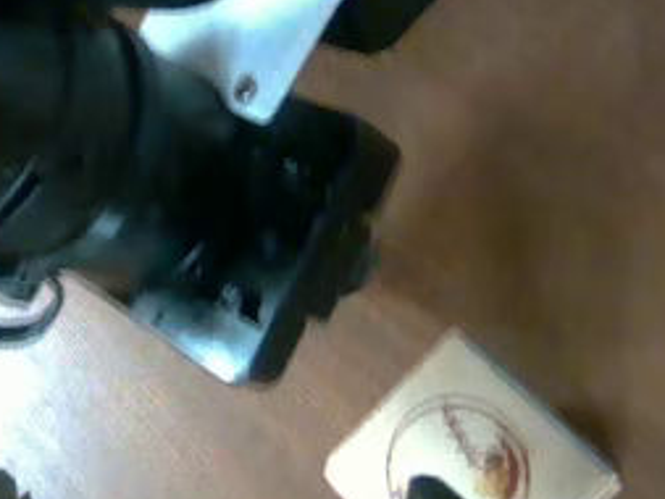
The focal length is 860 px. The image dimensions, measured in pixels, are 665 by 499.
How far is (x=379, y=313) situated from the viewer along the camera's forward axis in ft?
0.99

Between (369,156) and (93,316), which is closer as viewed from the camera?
(369,156)

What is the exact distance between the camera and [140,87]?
0.18m

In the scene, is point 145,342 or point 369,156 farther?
point 145,342

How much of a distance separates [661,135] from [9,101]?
21.3cm

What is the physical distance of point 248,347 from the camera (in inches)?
7.86

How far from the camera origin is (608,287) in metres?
0.28

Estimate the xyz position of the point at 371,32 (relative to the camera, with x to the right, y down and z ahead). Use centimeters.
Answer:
(1.0, -6.0, 23.8)

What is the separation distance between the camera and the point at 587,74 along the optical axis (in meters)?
0.30

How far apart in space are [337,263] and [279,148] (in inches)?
1.23

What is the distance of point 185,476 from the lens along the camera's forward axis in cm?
30.8

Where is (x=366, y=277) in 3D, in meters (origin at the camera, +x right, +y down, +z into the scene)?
(0.009, 0.008, 0.249)

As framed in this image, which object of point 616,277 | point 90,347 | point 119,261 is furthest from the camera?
point 90,347

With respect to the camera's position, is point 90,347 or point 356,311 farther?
point 90,347

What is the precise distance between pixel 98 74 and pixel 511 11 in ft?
0.62

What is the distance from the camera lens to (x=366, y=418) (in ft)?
0.96

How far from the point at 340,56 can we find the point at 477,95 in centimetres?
5.6

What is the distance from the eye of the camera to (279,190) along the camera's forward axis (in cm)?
20.2

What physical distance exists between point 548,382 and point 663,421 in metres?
0.03

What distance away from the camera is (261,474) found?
30.0 cm

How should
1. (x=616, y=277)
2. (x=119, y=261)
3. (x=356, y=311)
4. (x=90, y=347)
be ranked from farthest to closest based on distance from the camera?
(x=90, y=347) > (x=356, y=311) > (x=616, y=277) > (x=119, y=261)

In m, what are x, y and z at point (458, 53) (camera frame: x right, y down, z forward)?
(0.045, -0.071, 0.317)

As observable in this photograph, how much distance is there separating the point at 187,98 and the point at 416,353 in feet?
0.45
